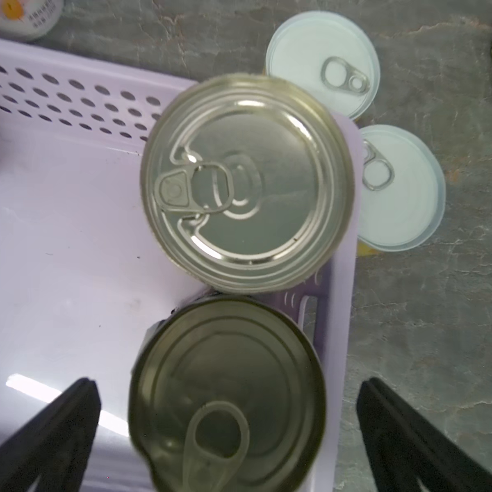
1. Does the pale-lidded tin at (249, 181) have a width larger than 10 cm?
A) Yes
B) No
B
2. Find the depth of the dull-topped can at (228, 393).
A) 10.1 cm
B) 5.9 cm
A
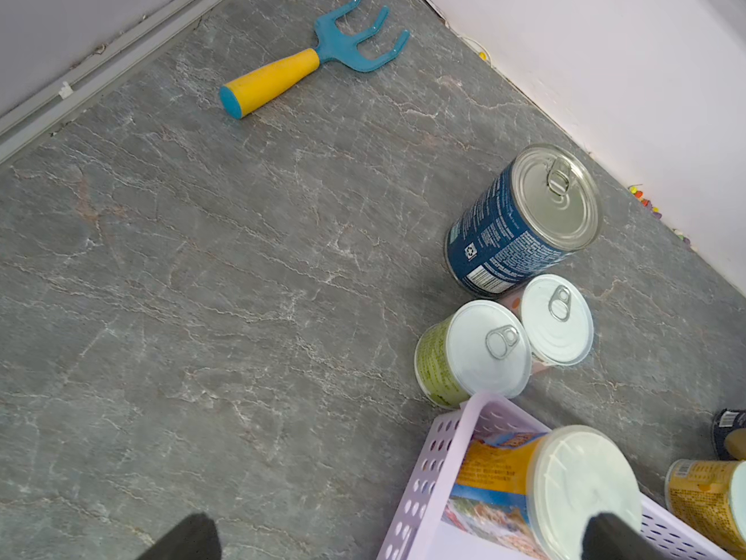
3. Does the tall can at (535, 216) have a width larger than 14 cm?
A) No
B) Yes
A
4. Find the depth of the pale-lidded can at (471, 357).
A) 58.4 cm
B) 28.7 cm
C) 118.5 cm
B
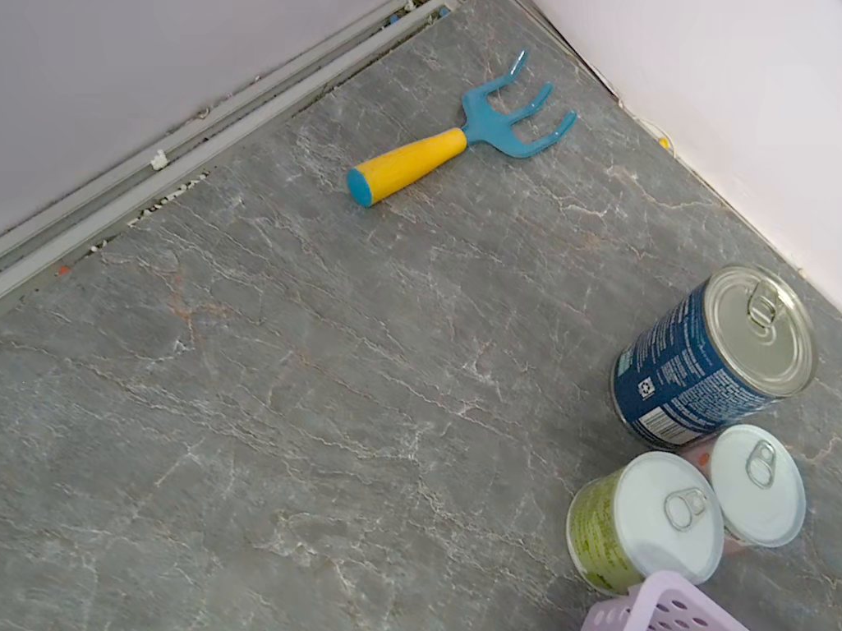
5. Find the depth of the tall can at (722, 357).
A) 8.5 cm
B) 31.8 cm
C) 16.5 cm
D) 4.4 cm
B
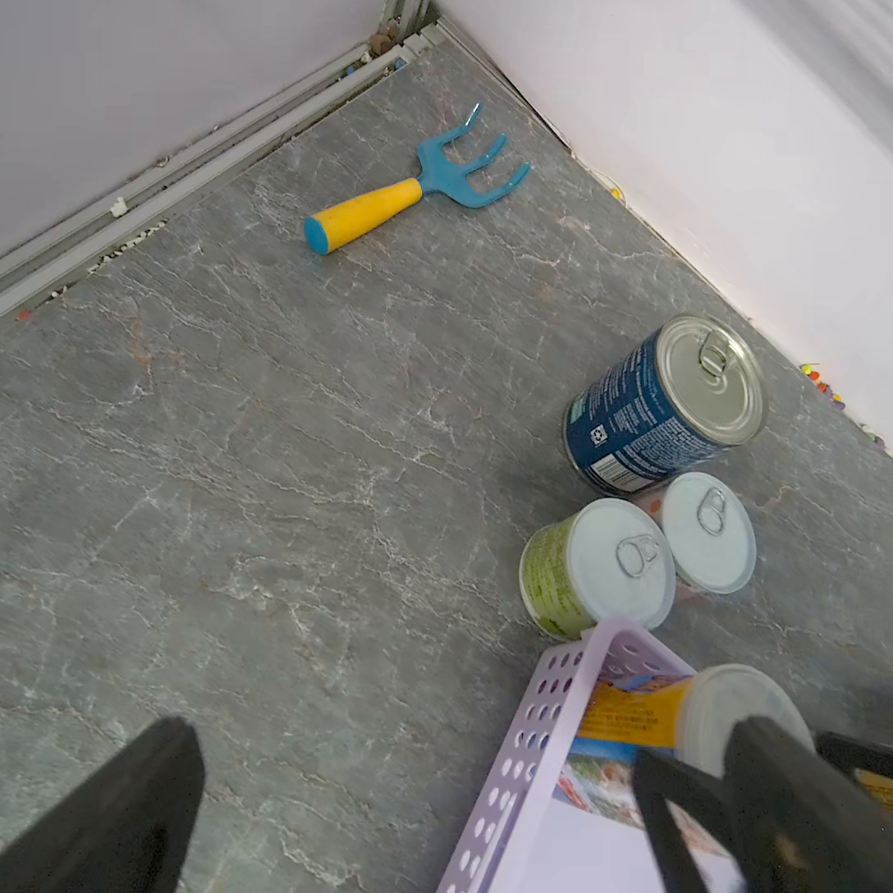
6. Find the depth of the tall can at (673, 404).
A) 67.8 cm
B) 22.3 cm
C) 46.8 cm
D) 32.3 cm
D
